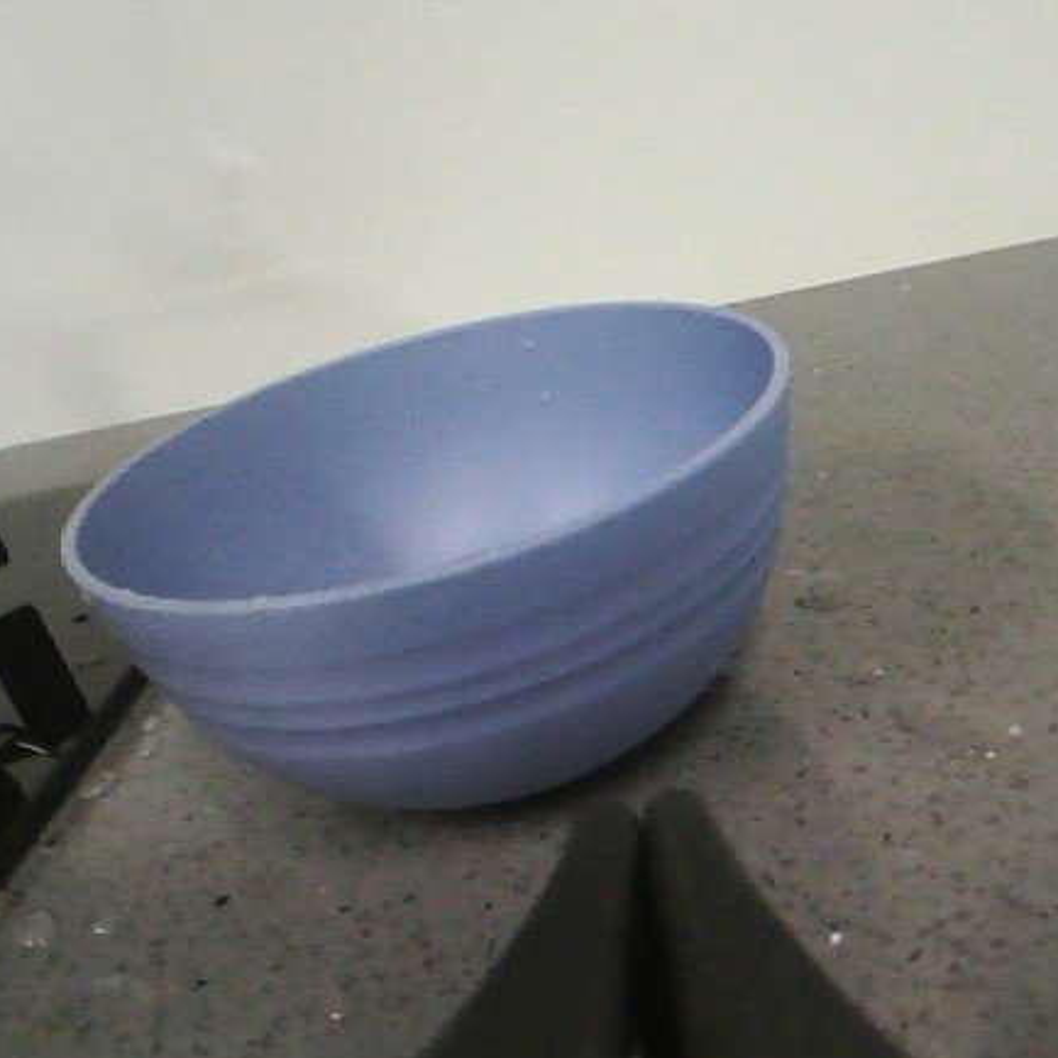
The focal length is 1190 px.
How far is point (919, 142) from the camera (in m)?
0.51
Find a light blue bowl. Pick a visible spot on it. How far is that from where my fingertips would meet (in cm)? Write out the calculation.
Where the fingertips would meet: at (654, 885), depth: about 11.7 cm
Light blue bowl: at (472, 465), depth: about 32.2 cm
Forward = object depth - fingertip depth = 32.2 - 11.7 = 20.5 cm
Right of the fingertips: about -4.8 cm
Down from the fingertips: about -5.8 cm
Straight-line distance = sqrt(forward^2 + right^2 + down^2) = sqrt(20.5^2 + (-4.8)^2 + (-5.8)^2) = 21.8 cm
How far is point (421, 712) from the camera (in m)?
0.20
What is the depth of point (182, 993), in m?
0.22
